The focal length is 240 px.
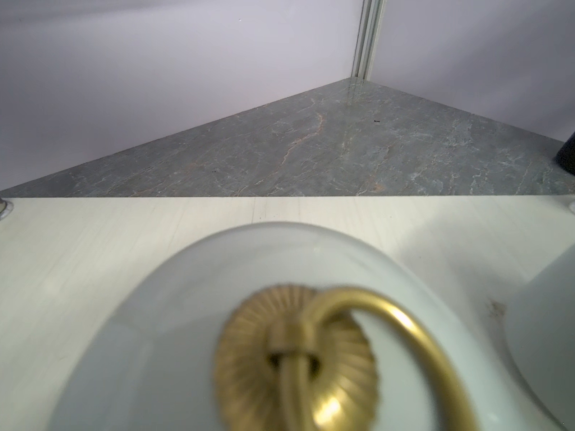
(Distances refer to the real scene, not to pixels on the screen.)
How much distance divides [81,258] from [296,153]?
0.938ft

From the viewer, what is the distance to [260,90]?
1.629 ft

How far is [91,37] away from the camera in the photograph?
0.990 ft

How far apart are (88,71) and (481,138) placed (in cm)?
59.5

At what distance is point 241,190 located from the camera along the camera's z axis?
30.3cm

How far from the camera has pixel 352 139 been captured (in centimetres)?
39.7

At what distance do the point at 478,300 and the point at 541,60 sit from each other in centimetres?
51.6

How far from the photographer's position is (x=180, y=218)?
0.18 meters

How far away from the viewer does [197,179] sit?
1.039 ft

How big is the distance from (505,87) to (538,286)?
0.53 meters

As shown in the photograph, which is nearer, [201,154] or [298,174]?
[298,174]

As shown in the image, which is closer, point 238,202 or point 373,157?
point 238,202

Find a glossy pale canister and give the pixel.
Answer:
[257,279]

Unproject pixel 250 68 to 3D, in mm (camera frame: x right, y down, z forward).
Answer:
(-73, -269, 464)

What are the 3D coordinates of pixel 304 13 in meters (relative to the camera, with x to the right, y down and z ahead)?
(0.033, -0.382, 0.487)

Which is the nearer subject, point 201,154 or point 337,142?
point 201,154

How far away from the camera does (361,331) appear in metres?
0.13

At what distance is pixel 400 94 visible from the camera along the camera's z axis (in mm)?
535

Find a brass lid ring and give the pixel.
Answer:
(387, 317)
